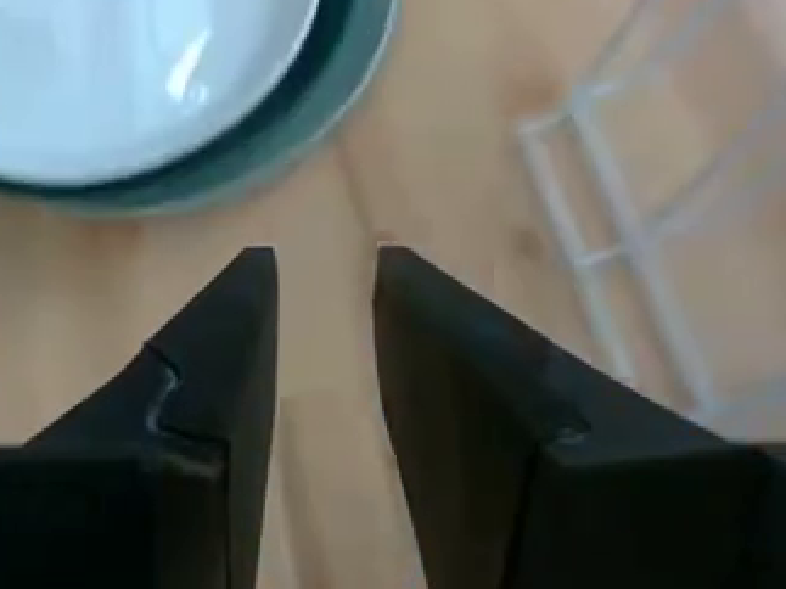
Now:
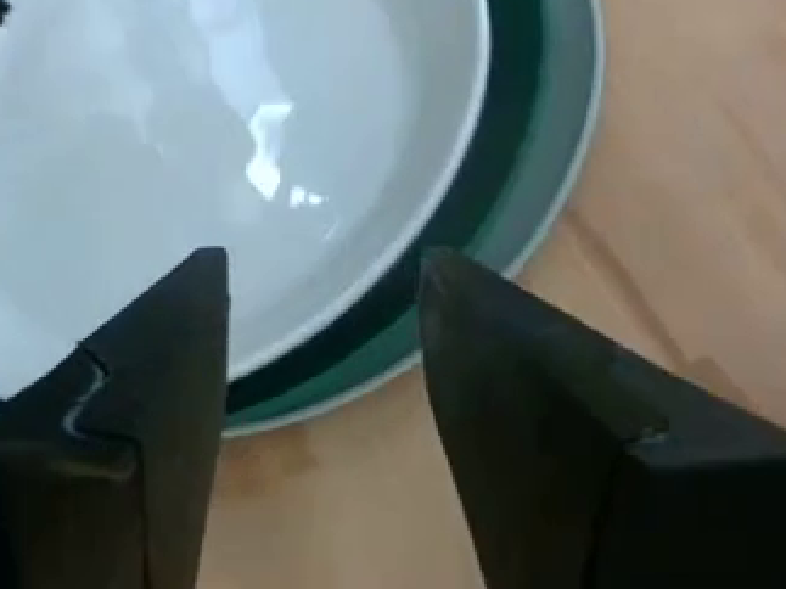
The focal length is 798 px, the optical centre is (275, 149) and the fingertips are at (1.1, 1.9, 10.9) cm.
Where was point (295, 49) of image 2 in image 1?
out of view
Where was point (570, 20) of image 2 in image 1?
[373, 6]
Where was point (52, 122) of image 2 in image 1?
[23, 2]
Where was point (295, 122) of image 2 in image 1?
[201, 45]
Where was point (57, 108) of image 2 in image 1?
out of view
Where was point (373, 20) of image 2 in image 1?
out of view
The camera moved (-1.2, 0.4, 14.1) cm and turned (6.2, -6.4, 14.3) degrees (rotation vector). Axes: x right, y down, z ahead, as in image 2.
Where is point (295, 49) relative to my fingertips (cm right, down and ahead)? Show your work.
Same point in image 1: out of view, so can't triangulate
Depth by eye ≈ 28.7 cm
Right of the camera = (x - centre x) * depth / focal length = (295 - 275) * 28.7 / 798 = 0.7 cm
Down from the camera = (y - centre y) * depth / focal length = (49 - 149) * 28.7 / 798 = -3.6 cm
From the fingertips = (right, down, depth) - fingertips = (0.7, -3.6, 28.7) - (1.1, 1.9, 10.9) = (-0.4, -5.5, 17.8) cm
Would the fingertips close on that exact spot? no
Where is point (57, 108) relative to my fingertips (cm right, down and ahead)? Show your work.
Same point in image 1: out of view, so can't triangulate
Depth by eye ≈ 31.3 cm
Right of the camera = (x - centre x) * depth / focal length = (57 - 275) * 31.3 / 798 = -8.6 cm
Down from the camera = (y - centre y) * depth / focal length = (108 - 149) * 31.3 / 798 = -1.6 cm
From the fingertips = (right, down, depth) - fingertips = (-8.6, -1.6, 31.3) - (1.1, 1.9, 10.9) = (-9.7, -3.5, 20.4) cm
Would the fingertips close on that exact spot? no
